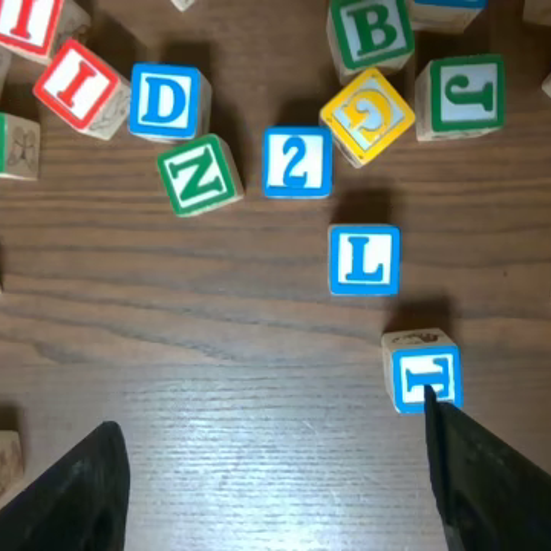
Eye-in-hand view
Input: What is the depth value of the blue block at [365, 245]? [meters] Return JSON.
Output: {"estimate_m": 0.217}
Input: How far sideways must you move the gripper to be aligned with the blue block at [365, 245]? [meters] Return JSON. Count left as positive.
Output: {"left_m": -0.044}
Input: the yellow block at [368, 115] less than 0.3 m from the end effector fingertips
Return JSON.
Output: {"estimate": true}
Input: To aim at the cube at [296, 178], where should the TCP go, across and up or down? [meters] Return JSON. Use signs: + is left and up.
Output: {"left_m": -0.013, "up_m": 0.019}
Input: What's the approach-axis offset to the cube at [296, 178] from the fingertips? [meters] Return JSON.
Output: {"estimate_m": 0.142}
